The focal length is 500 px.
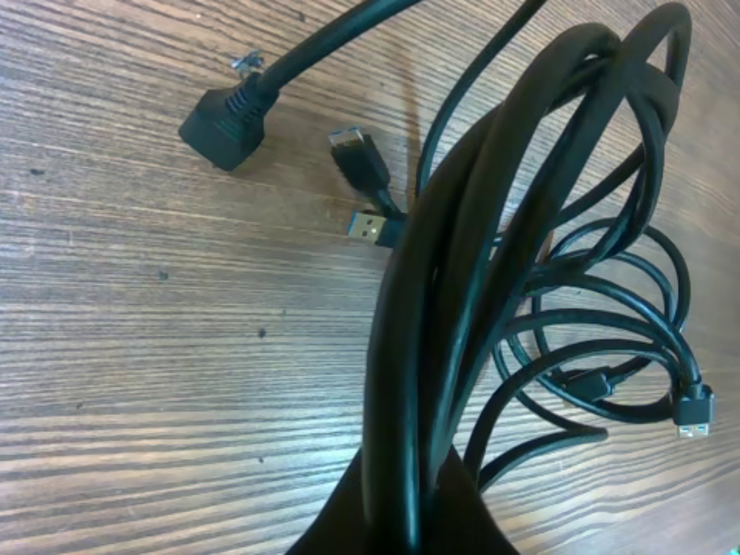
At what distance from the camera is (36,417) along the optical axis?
17.2 centimetres

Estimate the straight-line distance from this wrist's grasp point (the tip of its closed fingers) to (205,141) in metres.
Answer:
0.124

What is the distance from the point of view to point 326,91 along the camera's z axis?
0.635ft

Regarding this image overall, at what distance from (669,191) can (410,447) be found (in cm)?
35.1

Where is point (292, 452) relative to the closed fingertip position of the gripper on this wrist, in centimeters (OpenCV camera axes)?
(-4.1, 4.5, 13.3)

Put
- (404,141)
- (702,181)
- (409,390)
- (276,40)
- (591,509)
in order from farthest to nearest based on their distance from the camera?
(591,509), (702,181), (404,141), (276,40), (409,390)

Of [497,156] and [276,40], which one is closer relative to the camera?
[497,156]

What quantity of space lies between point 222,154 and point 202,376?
8.5cm

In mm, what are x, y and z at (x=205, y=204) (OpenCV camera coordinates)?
(-58, -26, 182)

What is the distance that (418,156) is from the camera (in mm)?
222

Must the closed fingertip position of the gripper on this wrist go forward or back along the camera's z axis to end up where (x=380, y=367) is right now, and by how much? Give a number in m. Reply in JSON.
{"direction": "back", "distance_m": 0.027}

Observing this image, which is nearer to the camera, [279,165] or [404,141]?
[279,165]

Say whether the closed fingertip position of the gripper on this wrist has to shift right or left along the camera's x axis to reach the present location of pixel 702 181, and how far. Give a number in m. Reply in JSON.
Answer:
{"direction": "right", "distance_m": 0.244}

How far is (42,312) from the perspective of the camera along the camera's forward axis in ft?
0.544

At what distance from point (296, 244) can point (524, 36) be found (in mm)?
150

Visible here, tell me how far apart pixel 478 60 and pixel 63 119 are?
0.530ft

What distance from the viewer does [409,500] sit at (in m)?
0.062

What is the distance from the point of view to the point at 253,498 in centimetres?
22.3

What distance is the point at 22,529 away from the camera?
179mm

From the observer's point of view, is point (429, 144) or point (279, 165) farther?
point (429, 144)

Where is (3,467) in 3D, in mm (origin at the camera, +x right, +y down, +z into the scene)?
(-119, 62, 172)

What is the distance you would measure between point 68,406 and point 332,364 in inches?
3.89

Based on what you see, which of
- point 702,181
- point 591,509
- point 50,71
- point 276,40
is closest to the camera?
point 50,71

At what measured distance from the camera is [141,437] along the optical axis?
192 mm

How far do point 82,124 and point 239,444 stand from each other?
133 millimetres

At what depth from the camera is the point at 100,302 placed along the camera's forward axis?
6.82 inches

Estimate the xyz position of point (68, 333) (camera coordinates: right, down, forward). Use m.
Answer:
(-0.098, 0.018, 0.171)
